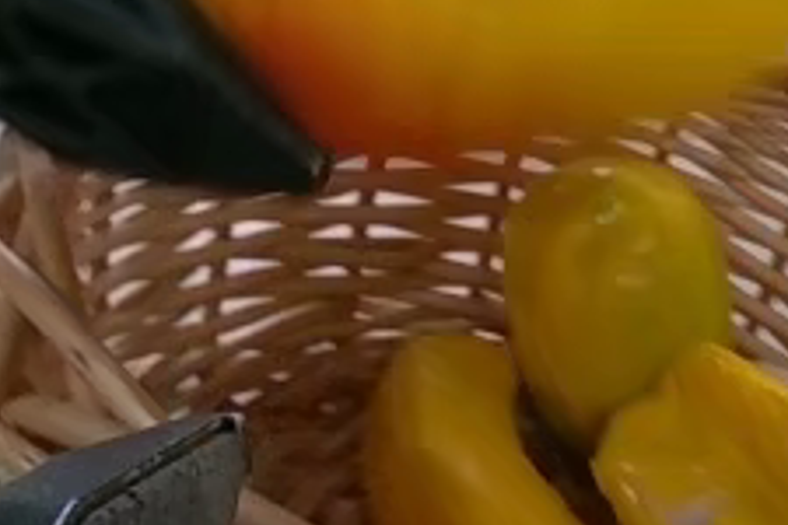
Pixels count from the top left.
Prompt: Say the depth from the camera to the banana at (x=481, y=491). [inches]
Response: That's 9.9 inches.

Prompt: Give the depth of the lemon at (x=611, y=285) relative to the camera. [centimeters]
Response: It's 27.3 centimeters away.

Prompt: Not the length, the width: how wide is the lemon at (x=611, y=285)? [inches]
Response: My estimate is 1.9 inches.

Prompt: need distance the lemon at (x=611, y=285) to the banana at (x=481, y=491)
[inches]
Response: 2.0 inches or so.

